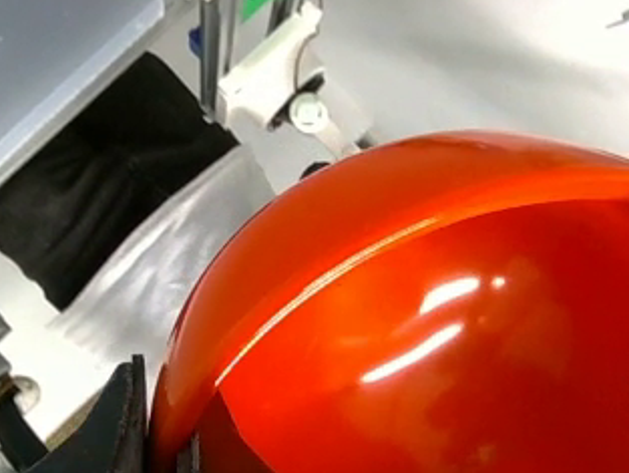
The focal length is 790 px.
- the surface at <453, 1> z distance from camera (inches): 54.7
- the surface at <276, 306> distance to camera (inches): 4.1
- camera depth of the surface at <17, 143> (inches): 25.3
- depth at the surface at <91, 170> (inches): 39.1
- the surface at <388, 109> camera range (inches): 71.0
- closer: the surface at <282, 11> or the surface at <358, 345>: surface at <358, 345>
